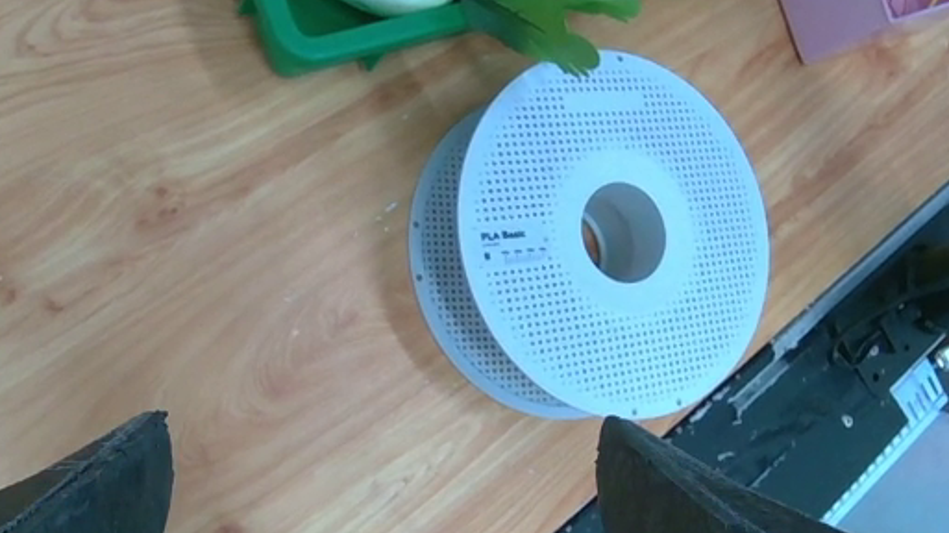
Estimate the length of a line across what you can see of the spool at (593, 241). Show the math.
Actual size ≈ 20.6 cm
Opposite edges: (415, 280), (762, 205)
Apparent size = √((762 - 415)² + (280 - 205)²) = 355 px
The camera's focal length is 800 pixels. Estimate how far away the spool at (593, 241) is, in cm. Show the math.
Depth = focal length · actual size / apparent size = 800 · 20.6 / 355 = 46.4 cm
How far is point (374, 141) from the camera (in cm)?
45.2
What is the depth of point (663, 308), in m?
0.432
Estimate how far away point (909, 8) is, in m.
0.612
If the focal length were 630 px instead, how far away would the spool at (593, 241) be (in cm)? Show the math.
Depth = focal length · actual size / apparent size = 630 · 20.6 / 355 = 36.6 cm
